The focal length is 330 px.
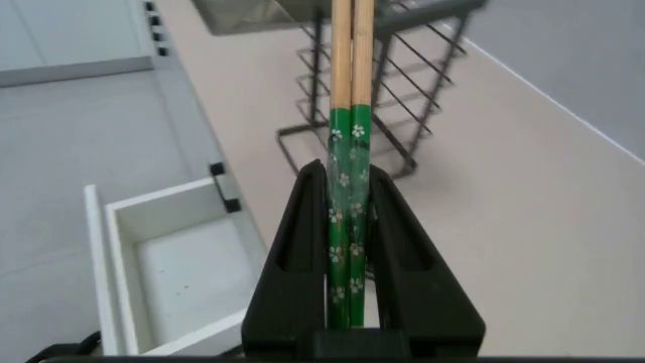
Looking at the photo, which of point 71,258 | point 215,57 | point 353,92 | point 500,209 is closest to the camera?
point 353,92

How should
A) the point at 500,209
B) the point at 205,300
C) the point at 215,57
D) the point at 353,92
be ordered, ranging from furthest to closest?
1. the point at 205,300
2. the point at 215,57
3. the point at 500,209
4. the point at 353,92

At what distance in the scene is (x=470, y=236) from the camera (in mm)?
369

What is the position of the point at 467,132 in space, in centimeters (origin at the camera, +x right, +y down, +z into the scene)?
(22.7, -7.7, 49.6)

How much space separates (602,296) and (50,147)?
1659 mm

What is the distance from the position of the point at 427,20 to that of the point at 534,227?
29.1 centimetres

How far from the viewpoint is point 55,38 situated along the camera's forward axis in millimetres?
1346

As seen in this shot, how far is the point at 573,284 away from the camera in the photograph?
348 millimetres

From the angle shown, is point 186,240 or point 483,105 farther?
point 186,240

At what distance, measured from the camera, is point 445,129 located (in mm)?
490

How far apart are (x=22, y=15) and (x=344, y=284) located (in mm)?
1755

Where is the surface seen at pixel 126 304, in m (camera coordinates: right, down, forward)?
(-0.314, 0.198, 0.533)

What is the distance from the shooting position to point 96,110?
140.6 centimetres

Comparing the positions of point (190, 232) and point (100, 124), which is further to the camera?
point (100, 124)

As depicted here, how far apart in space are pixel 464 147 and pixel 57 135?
1518 millimetres

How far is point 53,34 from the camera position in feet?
4.371

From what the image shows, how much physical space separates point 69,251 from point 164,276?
585mm

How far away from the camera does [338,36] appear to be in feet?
0.362

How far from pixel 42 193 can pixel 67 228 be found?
19.5 cm

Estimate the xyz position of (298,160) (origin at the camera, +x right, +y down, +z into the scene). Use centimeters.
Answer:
(-2.4, -2.7, 39.7)

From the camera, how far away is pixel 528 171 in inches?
18.08

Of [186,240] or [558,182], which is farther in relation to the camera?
[186,240]

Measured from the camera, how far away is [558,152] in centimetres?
50.1
